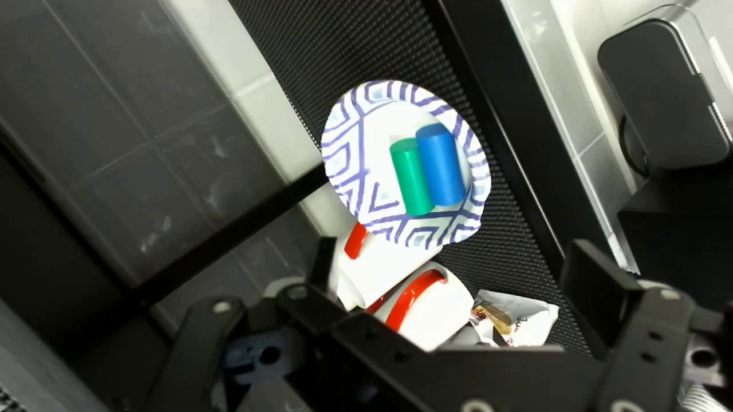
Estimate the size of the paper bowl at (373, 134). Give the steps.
True size ≈ 14.5 cm
Opposite edges: (350, 90), (463, 240)
Size in the image = √((463 − 350)² + (240 − 90)²) = 188 px
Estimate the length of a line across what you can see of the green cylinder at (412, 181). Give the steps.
True size ≈ 6.4 cm
Opposite edges: (401, 139), (422, 215)
Size in the image = √((422 − 401)² + (215 − 139)²) = 79 px
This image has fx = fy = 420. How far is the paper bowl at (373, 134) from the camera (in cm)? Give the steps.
Distance = focal length × true size / size in the image = 420 × 14.5 / 188 = 32.4 cm
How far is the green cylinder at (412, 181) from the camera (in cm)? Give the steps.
Distance = focal length × true size / size in the image = 420 × 6.4 / 79 = 34.0 cm
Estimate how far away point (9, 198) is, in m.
0.41
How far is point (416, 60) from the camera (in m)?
0.31
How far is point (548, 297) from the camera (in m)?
0.36
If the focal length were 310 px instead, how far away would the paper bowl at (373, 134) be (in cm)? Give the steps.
Distance = focal length × true size / size in the image = 310 × 14.5 / 188 = 23.9 cm
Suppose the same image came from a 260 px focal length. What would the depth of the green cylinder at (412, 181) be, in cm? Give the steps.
Distance = focal length × true size / size in the image = 260 × 6.4 / 79 = 21.1 cm
